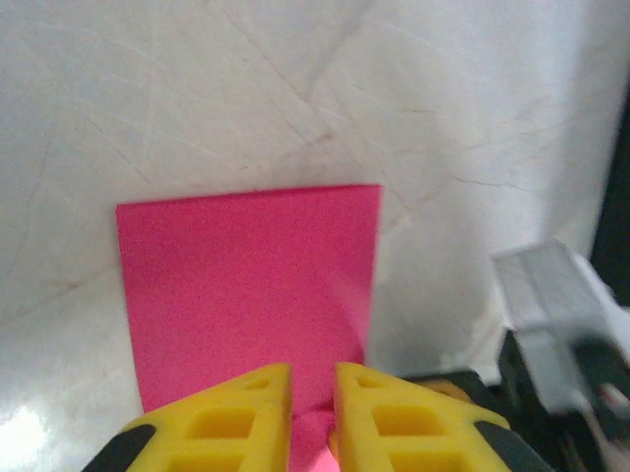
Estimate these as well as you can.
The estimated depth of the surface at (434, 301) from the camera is 8.2 in.
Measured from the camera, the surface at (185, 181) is 4.6 in away.
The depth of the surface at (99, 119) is 4.0 in.
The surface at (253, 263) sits 5.4 in from the camera.
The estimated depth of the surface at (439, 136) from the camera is 7.2 in.
